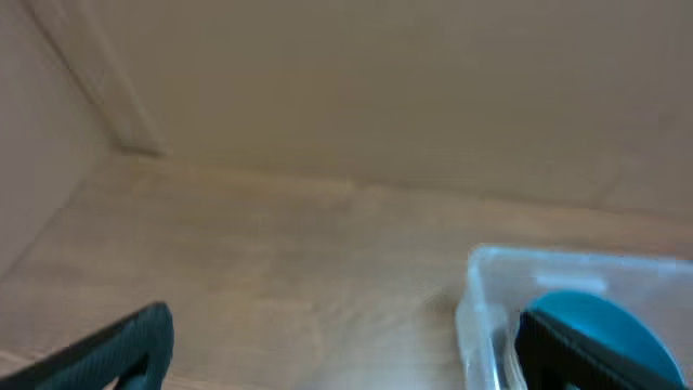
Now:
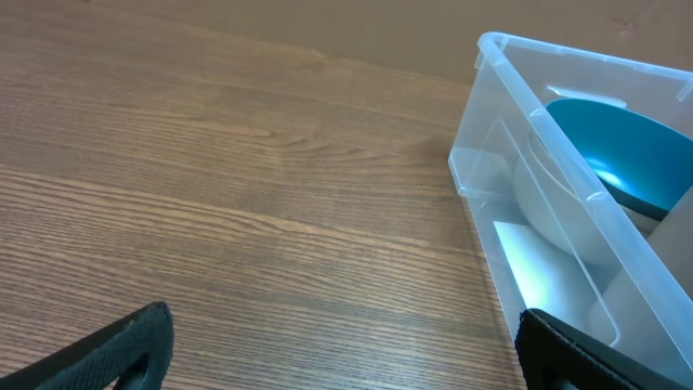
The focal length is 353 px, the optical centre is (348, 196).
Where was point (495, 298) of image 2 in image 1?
out of view
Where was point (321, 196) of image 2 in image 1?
[352, 375]
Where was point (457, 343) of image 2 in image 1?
out of view
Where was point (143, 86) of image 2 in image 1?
[217, 263]
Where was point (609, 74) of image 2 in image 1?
[588, 272]
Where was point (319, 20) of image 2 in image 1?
[347, 158]
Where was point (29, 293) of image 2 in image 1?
out of view
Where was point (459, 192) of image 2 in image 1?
[462, 356]
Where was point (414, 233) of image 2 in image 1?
out of view
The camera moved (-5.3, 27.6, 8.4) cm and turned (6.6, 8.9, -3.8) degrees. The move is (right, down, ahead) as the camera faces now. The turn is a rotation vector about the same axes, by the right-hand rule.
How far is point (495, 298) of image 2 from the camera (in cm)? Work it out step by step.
In image 1: out of view, so can't triangulate
Depth by eye: about 28.3 cm
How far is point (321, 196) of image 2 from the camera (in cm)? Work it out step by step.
In image 1: (352, 375)
Lens distortion: small
Without the rotation = (352, 375) rotated by (-6.6, -8.9, 3.8) degrees = (281, 430)
Disparity in y = 430 - 196 = 234 px
Pixels from centre = 430 - 196 = 234 px
Depth = (focal length * move down - pixels from centre * move ahead) / disparity = (353 * 27.6 - 234 * 8.4) / 234 = (9742.8 - 1965.6) / 234 = 7777.2 / 234 = 33.2 cm
